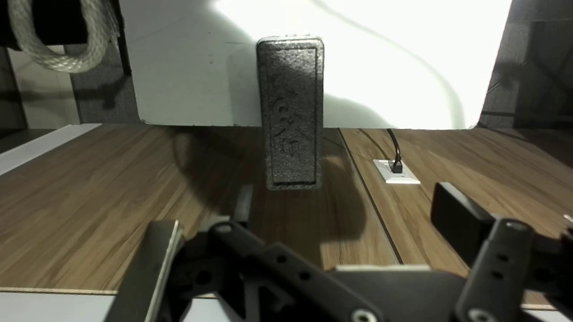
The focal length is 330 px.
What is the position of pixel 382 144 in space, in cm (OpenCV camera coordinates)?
(30.4, -5.1, 102.8)

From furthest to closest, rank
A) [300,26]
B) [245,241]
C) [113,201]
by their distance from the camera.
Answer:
[113,201] → [300,26] → [245,241]

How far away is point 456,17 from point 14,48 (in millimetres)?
407

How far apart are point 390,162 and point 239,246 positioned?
0.841 meters

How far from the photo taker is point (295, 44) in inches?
9.21

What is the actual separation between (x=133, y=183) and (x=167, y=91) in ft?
1.874

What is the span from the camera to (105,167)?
87.2cm

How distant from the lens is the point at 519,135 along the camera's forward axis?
1.109 m

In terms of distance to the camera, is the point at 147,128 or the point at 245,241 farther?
the point at 147,128

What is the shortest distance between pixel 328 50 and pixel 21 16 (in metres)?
0.288

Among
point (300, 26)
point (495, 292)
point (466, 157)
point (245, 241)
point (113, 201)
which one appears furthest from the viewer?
point (466, 157)

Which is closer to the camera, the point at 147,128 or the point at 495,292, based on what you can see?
the point at 495,292

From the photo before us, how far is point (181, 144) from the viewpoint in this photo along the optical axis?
1.049m

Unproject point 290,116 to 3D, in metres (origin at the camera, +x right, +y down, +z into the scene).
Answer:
(0.003, -0.034, 0.253)

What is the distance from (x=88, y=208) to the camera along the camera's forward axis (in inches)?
26.48

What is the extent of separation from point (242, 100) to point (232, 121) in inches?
0.84

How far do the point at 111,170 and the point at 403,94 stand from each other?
2.635 ft

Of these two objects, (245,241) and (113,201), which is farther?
(113,201)

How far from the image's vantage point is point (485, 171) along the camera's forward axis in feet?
2.758

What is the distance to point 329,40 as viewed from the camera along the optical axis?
0.262 m

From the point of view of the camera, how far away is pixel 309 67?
239 mm

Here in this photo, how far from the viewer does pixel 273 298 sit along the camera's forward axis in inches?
3.88

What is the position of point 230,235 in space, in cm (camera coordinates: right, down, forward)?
(-1.8, 2.5, 10.9)
